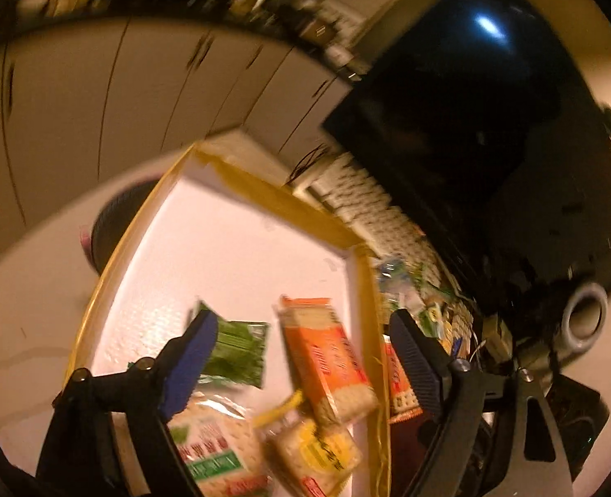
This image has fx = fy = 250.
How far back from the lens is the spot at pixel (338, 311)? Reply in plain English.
The spot at pixel (338, 311) sits about 25.6 centimeters away.
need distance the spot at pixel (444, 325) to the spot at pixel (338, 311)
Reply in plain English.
Roughly 17.6 centimeters.
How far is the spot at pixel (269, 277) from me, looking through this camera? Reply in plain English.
That's 22.4 centimeters.
